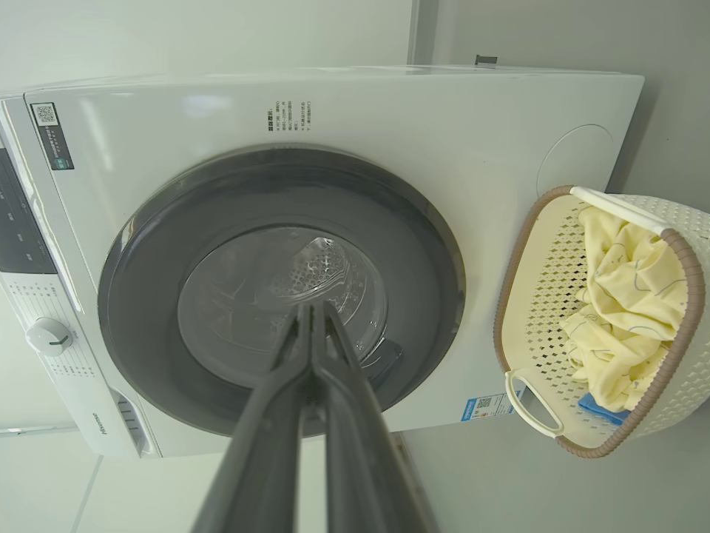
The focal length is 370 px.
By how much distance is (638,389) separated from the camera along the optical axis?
17.02 inches

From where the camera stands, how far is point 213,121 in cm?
35.6

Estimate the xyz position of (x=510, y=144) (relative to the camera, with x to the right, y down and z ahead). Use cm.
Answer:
(17.7, -14.0, 43.8)

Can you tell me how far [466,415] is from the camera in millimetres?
700

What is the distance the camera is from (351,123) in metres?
0.386

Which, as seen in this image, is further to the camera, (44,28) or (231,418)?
(44,28)

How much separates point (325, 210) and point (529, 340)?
37.4 cm

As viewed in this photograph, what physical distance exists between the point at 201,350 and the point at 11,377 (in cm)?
95.1

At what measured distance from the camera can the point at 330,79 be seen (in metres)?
0.360

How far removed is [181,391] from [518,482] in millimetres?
707

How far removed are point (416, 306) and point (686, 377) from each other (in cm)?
26.8

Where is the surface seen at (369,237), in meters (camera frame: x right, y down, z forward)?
(0.017, -0.034, 0.442)

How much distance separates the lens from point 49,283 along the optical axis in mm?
406

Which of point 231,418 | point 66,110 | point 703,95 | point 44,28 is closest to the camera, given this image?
point 66,110

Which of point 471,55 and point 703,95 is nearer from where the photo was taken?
point 703,95

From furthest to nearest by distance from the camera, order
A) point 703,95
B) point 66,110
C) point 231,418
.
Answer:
point 231,418 → point 703,95 → point 66,110

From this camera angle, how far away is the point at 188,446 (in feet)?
1.942

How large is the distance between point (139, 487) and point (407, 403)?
0.836 metres

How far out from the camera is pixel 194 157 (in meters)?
0.369

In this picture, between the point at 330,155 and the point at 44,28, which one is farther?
the point at 44,28

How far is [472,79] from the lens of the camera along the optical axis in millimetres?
391

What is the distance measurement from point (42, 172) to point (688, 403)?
27.47 inches

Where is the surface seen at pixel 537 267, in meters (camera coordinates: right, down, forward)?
(0.247, 0.001, 0.527)
